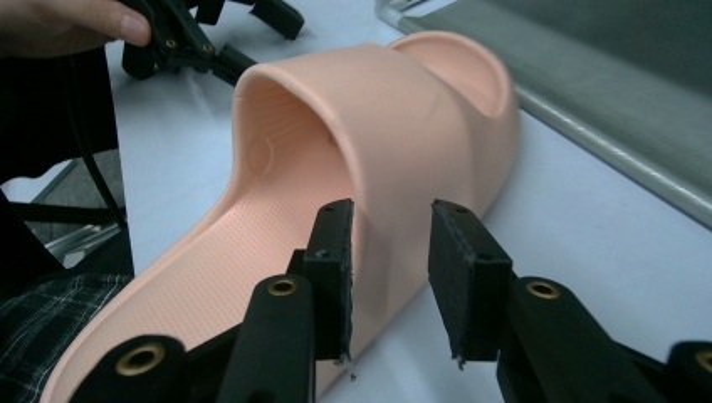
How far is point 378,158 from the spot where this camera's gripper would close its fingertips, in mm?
22

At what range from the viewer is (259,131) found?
0.164 metres

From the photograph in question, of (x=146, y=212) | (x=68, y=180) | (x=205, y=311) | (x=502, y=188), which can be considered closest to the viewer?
(x=205, y=311)

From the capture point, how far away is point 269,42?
32.7 centimetres

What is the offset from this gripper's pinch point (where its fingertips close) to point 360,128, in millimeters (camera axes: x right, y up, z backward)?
(-7, 30, -7)

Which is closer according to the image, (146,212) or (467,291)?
(467,291)

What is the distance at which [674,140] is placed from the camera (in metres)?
0.183

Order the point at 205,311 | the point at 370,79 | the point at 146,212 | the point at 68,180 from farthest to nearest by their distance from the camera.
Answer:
the point at 68,180 > the point at 146,212 > the point at 205,311 > the point at 370,79

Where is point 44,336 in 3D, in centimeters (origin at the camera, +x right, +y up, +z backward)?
(-20.9, -9.1, -24.4)

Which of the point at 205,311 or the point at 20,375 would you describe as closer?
the point at 205,311

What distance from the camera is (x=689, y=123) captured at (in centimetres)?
18.8

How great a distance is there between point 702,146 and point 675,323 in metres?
0.097

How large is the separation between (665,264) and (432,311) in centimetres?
9.8

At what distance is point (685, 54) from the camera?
0.218 meters

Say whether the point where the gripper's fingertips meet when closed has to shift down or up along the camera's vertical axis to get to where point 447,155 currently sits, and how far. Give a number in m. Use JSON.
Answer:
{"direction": "up", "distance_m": 0.024}

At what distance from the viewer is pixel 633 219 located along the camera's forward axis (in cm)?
16.4

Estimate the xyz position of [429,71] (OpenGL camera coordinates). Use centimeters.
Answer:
(3.1, 5.5, -15.3)

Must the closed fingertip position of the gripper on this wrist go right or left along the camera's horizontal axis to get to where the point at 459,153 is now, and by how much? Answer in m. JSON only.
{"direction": "right", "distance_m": 0.032}

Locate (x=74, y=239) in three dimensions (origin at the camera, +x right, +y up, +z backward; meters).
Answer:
(-0.978, -0.133, -1.262)

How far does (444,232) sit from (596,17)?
26.4 cm

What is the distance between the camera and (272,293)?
6.7 cm

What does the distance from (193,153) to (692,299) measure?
0.900 ft

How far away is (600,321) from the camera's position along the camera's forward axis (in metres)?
0.142

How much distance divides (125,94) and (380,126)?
29.3cm

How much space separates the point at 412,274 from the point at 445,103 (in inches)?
2.69

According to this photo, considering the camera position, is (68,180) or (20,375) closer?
(20,375)

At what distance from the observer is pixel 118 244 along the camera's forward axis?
307 millimetres
